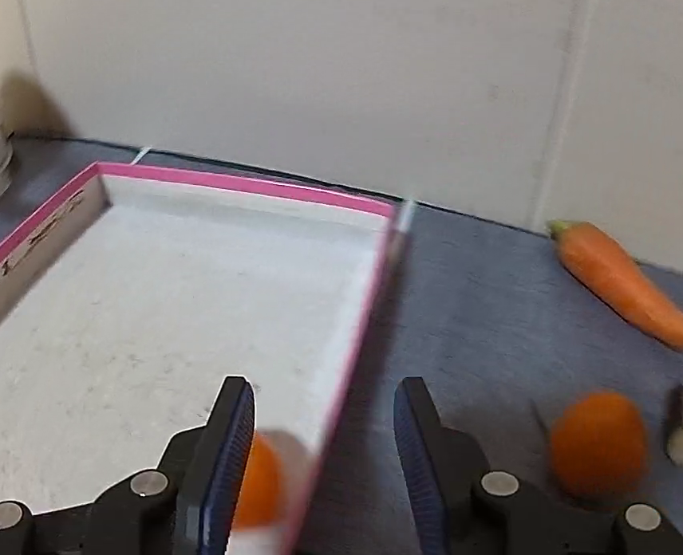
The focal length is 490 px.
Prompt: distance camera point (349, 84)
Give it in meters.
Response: about 0.262m

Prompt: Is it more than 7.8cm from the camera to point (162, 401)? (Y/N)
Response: Y

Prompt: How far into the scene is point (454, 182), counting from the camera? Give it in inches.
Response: about 11.0in

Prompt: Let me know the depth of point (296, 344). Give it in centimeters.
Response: about 21.4cm

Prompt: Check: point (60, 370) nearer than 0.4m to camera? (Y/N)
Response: Y

